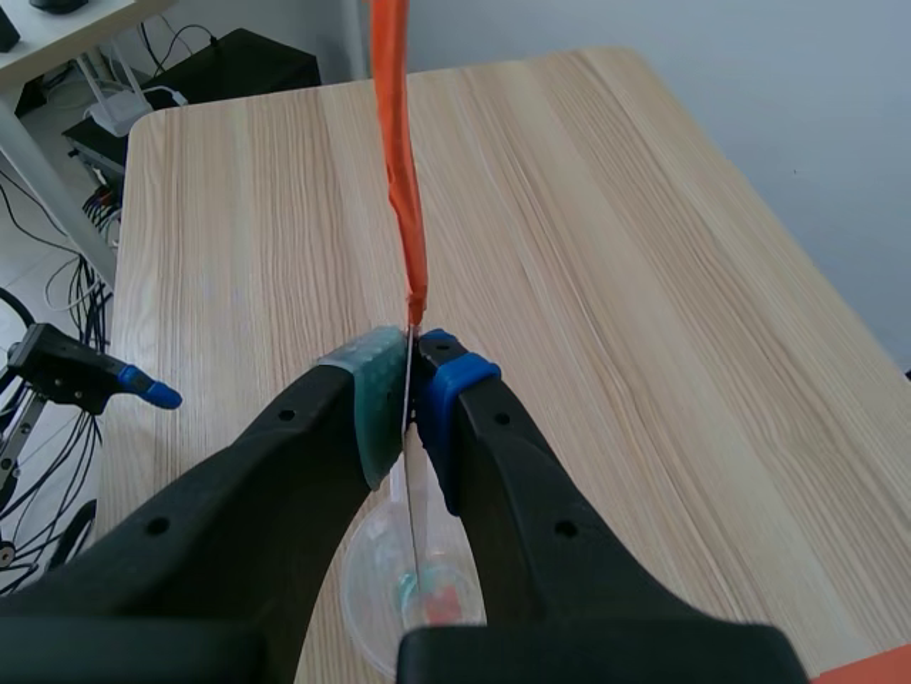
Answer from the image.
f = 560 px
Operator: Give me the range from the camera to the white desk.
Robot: Roughly 77.9 cm.
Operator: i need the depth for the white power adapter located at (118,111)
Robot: It's 115.9 cm away.
